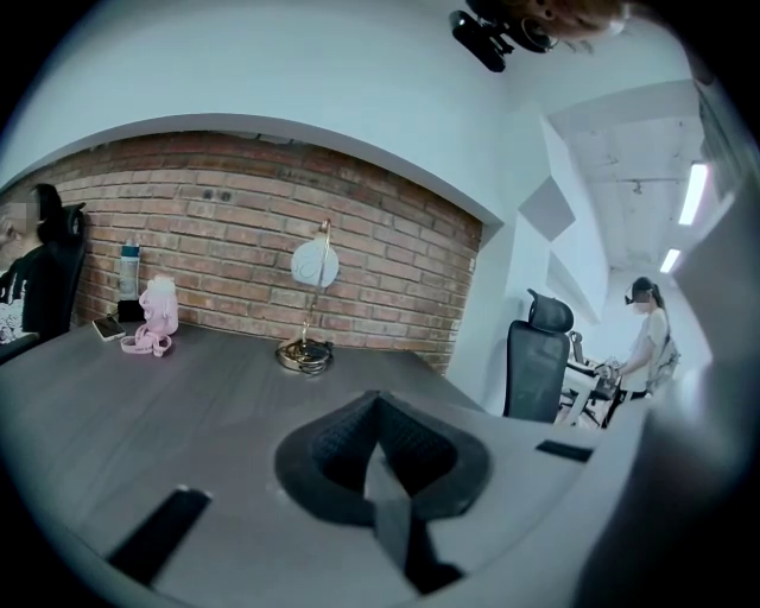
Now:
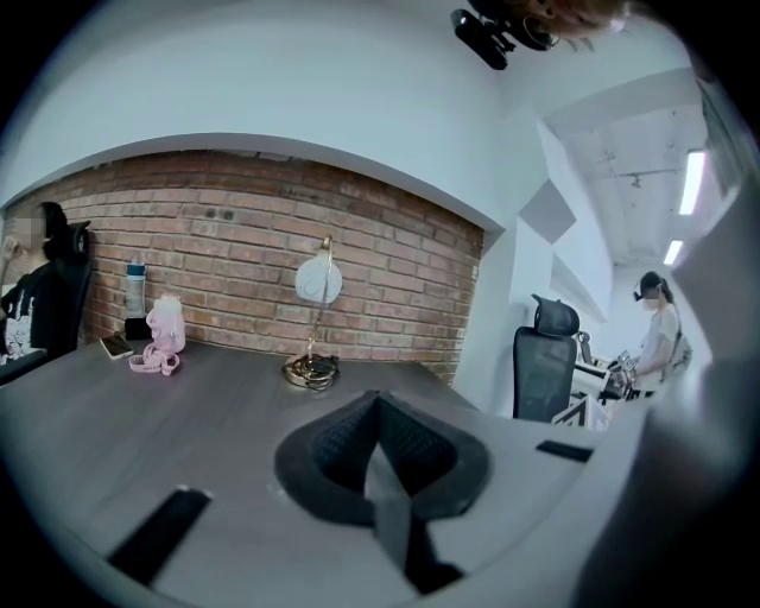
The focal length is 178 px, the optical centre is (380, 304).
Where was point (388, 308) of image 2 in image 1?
[385, 295]
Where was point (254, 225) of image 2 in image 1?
[252, 206]
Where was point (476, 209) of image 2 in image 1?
[477, 201]
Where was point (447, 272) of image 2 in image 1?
[444, 263]
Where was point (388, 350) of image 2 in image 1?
[383, 338]
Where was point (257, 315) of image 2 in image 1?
[251, 298]
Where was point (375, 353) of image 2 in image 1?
[370, 340]
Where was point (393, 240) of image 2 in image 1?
[392, 228]
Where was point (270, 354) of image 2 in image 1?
[263, 338]
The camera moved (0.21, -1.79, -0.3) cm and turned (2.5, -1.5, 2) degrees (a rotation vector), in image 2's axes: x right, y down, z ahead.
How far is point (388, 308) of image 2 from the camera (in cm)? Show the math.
Match in image 1: (385, 295)
Lens distortion: small
With the camera's turn undone = (385, 295) rotated by (-2.5, 1.5, -2) degrees = (389, 303)
Shift in y = 303 - 308 = -5 px, too small to triangulate
Depth by eye: about 68.0 cm
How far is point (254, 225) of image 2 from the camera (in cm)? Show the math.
Match in image 1: (252, 206)
Lens distortion: too large to triangulate
Depth by eye: about 48.3 cm
